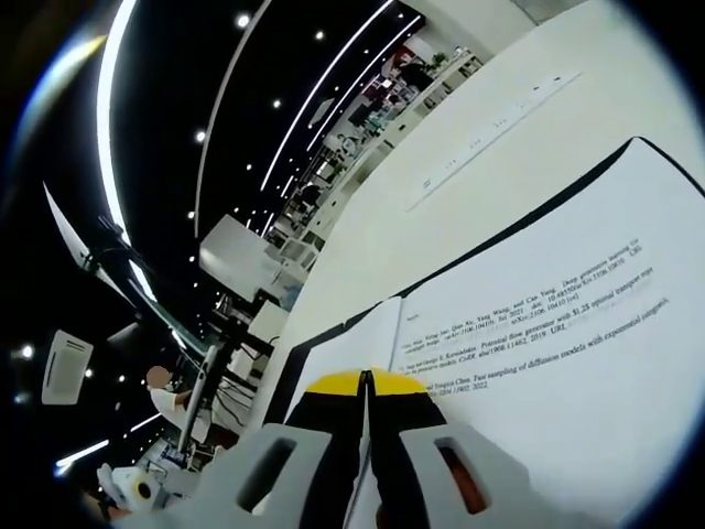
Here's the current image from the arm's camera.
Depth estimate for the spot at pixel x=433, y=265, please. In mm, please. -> Approx. 182mm.
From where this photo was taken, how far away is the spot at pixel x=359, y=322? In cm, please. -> Approx. 23.1cm.
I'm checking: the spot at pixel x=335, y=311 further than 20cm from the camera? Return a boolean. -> True
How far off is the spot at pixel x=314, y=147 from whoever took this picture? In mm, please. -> Approx. 5336mm.
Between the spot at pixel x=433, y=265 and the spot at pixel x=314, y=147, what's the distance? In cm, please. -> Approx. 616.9cm.
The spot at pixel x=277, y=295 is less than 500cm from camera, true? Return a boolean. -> True
